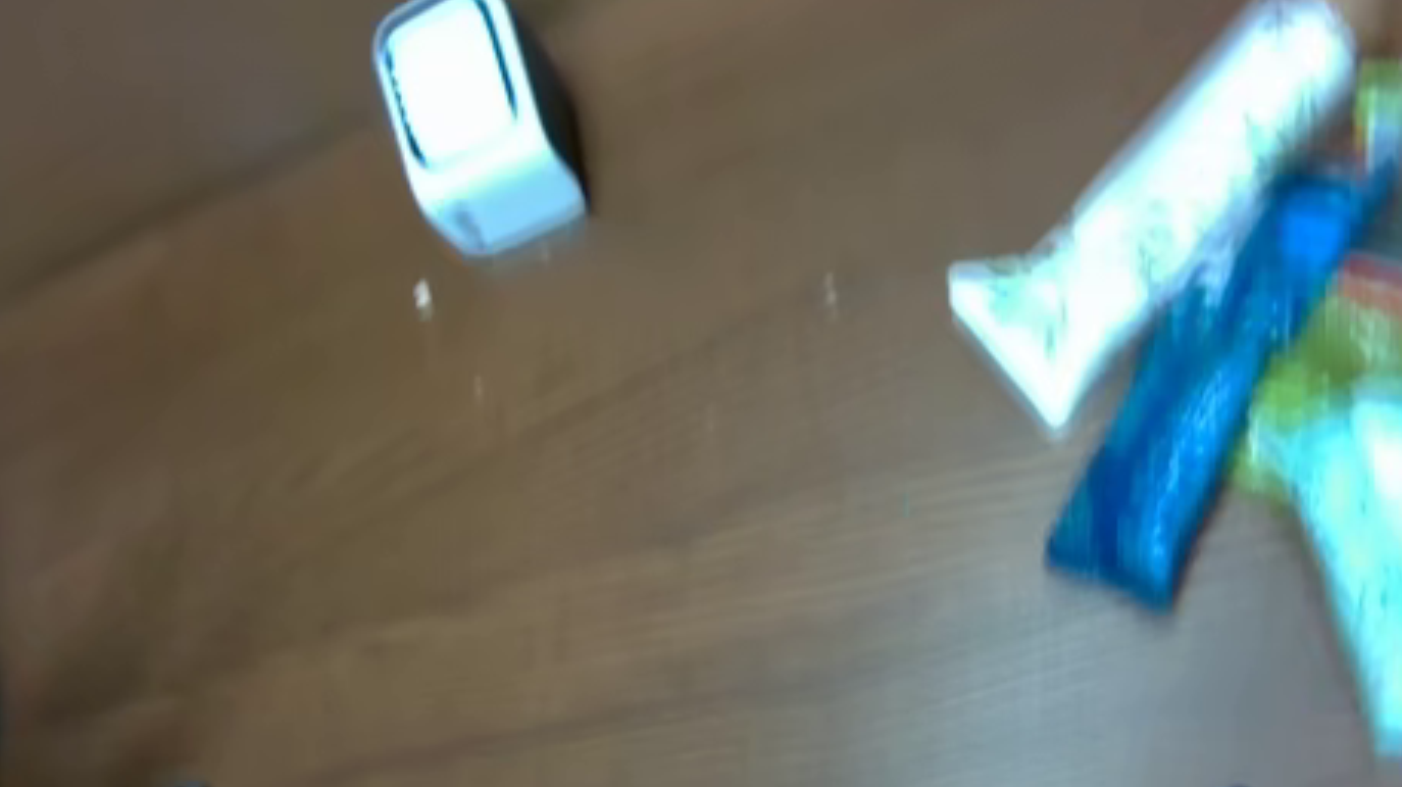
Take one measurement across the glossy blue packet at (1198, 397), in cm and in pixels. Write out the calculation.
True size ≈ 18.6 cm
Edge pixels: (1103, 580), (1318, 170)
Apparent size = √((1318 - 1103)² + (580 - 170)²) = 463 px
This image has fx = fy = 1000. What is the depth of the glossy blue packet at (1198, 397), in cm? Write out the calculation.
Distance = focal length · true size / apparent size = 1000 · 18.6 / 463 = 40.2 cm
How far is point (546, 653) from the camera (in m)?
0.516
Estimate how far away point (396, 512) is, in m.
0.586
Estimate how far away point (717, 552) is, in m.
0.491
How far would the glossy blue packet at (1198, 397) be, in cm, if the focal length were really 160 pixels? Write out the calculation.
Distance = focal length · true size / apparent size = 160 · 18.6 / 463 = 6.4 cm
